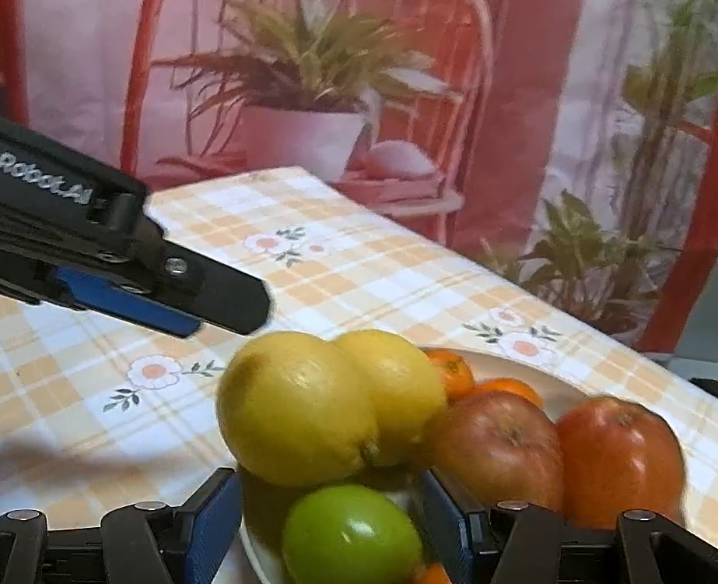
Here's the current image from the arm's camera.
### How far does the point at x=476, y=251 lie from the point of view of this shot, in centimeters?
78.7

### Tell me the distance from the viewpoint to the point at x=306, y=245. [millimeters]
461

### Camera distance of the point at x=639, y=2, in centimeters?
63.4

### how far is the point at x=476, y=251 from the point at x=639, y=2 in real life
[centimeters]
42.0

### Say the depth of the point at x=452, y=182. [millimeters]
728

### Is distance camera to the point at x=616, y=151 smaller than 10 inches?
no

